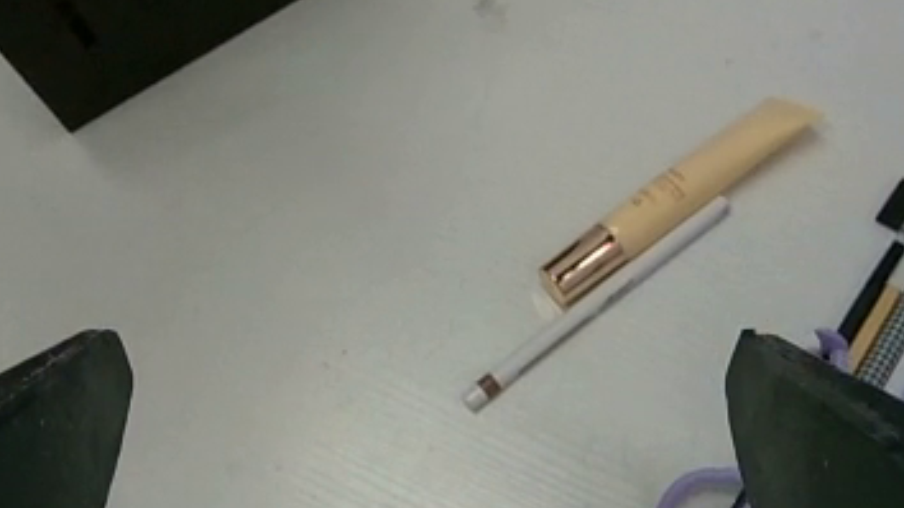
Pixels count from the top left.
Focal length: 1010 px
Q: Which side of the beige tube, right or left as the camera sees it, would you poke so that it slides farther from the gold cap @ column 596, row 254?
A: left
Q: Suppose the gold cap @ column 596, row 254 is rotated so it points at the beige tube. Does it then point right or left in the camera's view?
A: right
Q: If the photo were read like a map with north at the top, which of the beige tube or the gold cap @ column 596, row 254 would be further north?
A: the beige tube
